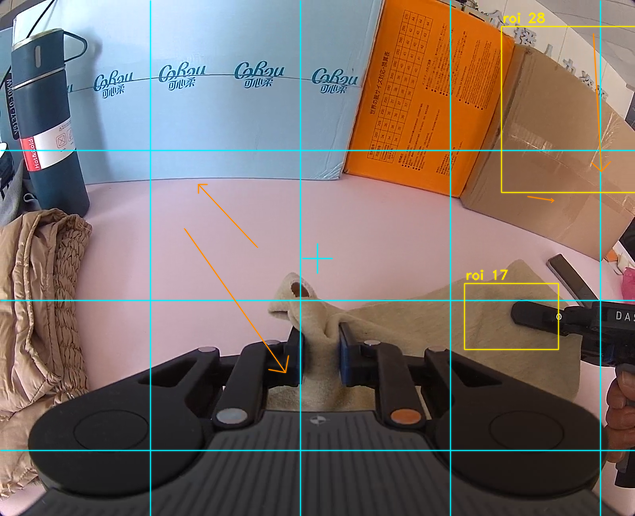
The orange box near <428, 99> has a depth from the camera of 13.9 inches.
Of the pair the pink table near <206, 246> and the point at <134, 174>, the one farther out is the point at <134, 174>.
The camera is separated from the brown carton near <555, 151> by 12.9 inches.
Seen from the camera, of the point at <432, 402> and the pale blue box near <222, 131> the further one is the pale blue box near <222, 131>.
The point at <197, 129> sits 12.4 inches from the camera.
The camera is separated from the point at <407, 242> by 13.4 inches.
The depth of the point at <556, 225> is 16.3 inches.
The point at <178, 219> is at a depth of 11.9 inches.
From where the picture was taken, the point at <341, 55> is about 11.2 inches away.
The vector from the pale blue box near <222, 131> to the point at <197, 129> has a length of 1.2 inches.
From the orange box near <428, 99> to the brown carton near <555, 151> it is 8.7 inches.
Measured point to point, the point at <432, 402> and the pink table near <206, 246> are 10.0 inches apart.
